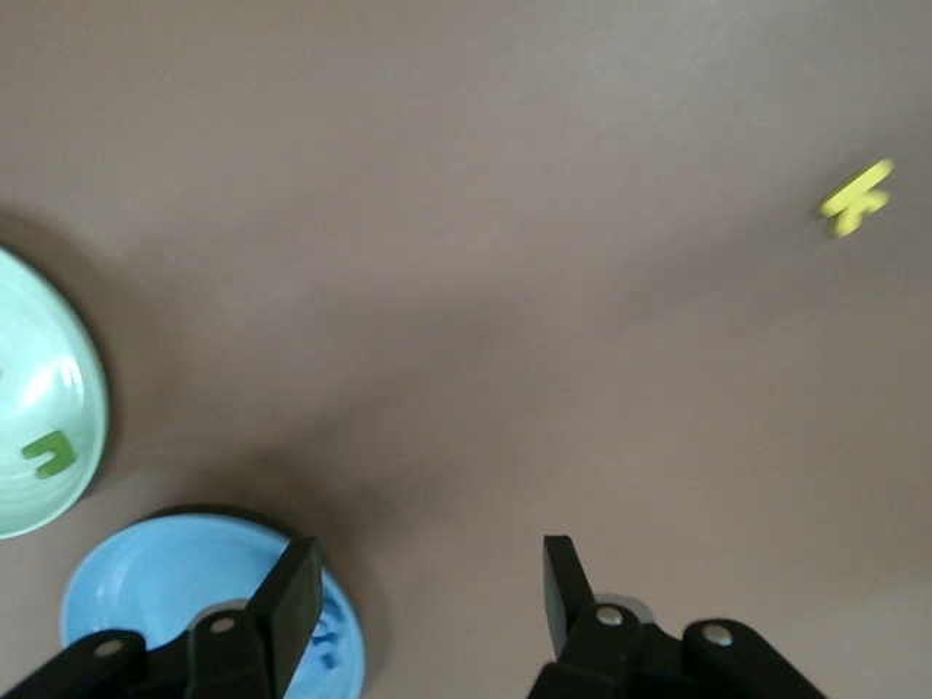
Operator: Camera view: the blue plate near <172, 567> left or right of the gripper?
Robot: Pretty sure it's left.
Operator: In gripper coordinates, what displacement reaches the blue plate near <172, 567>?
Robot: It's 18.5 centimeters to the left, 10.8 centimeters down and 19.9 centimeters forward in the gripper's frame.
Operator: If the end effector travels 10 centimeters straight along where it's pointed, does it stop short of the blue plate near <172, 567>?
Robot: yes
